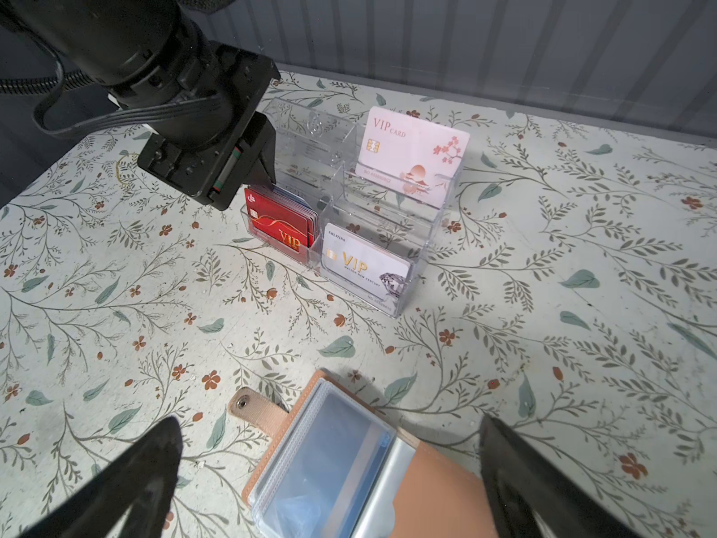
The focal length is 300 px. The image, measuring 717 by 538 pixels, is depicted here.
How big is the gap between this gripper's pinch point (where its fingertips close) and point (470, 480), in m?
0.150

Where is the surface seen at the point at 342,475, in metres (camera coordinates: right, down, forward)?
(-0.012, 0.134, 0.211)

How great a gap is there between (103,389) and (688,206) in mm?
589

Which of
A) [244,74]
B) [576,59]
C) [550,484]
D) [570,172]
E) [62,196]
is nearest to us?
[550,484]

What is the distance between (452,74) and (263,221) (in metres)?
0.347

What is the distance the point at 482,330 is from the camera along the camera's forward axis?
10.92 inches

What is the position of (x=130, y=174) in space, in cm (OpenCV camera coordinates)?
(-33.8, -13.1, 41.4)

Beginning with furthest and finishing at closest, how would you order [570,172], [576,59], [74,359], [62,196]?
[62,196] > [576,59] > [570,172] > [74,359]

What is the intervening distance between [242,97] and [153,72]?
0.063 m

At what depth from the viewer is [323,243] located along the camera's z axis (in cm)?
29.6

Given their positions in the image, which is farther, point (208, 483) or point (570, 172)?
point (570, 172)

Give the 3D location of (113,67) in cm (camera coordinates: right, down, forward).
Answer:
(-11.1, -8.6, 12.5)

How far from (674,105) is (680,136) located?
38 mm

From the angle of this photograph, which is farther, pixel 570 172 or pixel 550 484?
pixel 570 172

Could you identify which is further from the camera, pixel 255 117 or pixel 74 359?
pixel 74 359

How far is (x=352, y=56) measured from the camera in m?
0.488

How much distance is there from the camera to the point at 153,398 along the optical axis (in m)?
0.265

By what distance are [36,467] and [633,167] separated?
64.0cm

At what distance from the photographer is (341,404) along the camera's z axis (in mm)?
228

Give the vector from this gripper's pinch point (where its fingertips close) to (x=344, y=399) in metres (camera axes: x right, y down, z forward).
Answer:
(-0.002, 0.044, 0.135)

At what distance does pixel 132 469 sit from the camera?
0.219 ft

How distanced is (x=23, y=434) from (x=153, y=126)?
308 millimetres

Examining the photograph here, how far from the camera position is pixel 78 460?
0.244 metres

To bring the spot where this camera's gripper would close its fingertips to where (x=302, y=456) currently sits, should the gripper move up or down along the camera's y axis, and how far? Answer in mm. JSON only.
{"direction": "down", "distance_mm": 74}

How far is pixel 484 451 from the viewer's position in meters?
0.098

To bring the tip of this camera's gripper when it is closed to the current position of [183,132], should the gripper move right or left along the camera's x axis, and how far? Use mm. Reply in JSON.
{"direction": "left", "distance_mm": 95}

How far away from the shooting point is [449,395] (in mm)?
255
